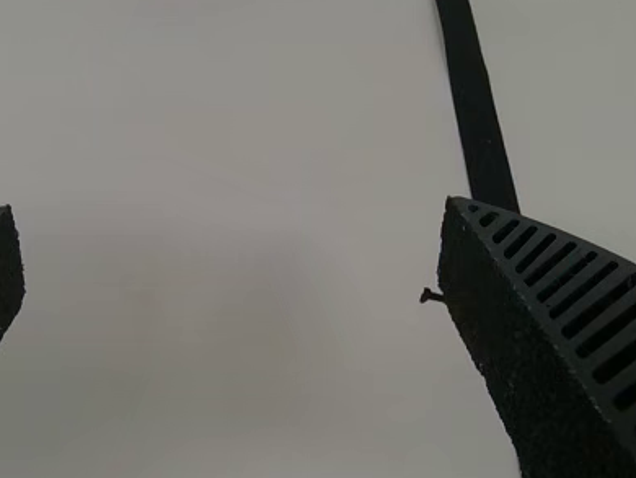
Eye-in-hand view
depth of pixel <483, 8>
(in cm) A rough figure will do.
46 cm.

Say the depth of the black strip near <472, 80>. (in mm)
413 mm.

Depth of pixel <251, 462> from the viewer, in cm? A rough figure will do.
27 cm.

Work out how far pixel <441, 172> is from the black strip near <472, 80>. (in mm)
84 mm.

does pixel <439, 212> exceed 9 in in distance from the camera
Yes.

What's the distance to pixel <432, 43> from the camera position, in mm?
433 mm.

